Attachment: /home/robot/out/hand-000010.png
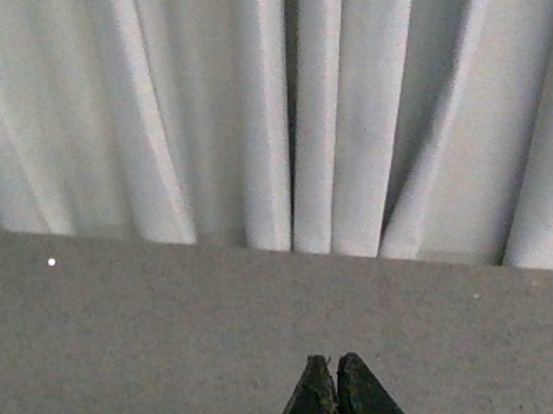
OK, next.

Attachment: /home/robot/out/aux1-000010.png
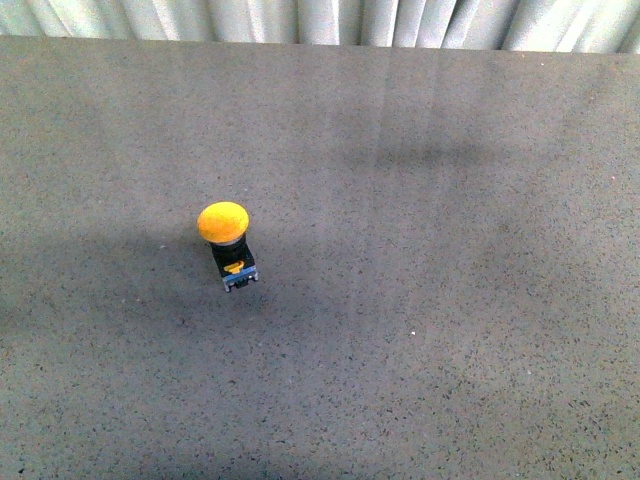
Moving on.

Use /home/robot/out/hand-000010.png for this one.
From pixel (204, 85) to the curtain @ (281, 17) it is 9 cm.
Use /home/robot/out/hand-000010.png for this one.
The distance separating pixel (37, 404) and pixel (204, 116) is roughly 25 cm.
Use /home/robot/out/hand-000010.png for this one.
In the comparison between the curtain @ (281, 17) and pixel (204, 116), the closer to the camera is the curtain @ (281, 17).
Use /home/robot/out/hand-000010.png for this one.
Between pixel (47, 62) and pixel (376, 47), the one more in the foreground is pixel (376, 47).
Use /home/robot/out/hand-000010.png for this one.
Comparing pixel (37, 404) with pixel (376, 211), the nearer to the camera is pixel (37, 404).
